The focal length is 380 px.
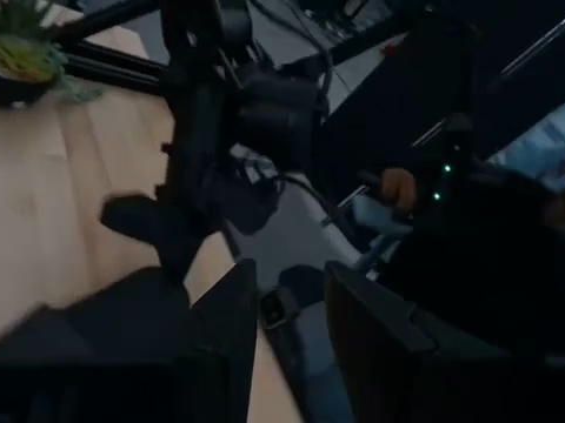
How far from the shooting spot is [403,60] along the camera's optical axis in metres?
2.050

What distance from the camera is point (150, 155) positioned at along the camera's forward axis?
0.577 metres

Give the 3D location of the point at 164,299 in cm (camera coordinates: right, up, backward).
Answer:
(-12.2, -9.1, -38.4)

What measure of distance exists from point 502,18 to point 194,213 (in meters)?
1.960

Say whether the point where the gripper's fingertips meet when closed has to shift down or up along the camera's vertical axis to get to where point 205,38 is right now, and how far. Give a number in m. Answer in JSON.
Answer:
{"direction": "up", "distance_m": 0.159}

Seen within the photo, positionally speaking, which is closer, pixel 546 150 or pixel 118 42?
pixel 118 42

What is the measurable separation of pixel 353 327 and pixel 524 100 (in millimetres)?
2042

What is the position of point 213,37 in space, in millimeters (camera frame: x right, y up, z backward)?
(-55, 139, -300)

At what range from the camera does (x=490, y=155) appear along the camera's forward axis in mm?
1871

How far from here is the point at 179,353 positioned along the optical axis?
57 millimetres

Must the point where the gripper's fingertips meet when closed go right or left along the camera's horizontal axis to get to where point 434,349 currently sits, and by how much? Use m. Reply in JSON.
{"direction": "right", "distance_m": 0.021}

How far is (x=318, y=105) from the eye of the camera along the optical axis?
0.336 meters

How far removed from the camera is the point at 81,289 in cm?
38.1

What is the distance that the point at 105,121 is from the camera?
21.93 inches

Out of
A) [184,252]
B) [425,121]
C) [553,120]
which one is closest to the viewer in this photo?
[184,252]

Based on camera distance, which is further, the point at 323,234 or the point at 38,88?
the point at 323,234

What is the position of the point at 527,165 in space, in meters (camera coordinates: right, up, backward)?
(1.098, 0.208, -1.779)

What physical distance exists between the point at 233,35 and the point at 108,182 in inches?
11.12

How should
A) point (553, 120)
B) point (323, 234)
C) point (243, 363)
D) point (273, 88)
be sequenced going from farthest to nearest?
point (323, 234), point (553, 120), point (273, 88), point (243, 363)

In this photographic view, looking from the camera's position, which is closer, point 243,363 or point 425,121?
point 243,363

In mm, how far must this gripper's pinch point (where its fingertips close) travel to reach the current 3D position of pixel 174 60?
271

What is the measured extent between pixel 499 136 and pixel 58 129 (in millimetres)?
1887

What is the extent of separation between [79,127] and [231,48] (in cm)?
31.8

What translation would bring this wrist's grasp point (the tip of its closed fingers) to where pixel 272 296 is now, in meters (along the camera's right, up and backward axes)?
(-0.016, -0.090, -0.380)

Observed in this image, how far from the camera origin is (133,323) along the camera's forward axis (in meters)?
0.342

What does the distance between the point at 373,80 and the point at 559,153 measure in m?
0.950

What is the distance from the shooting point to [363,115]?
7.322ft
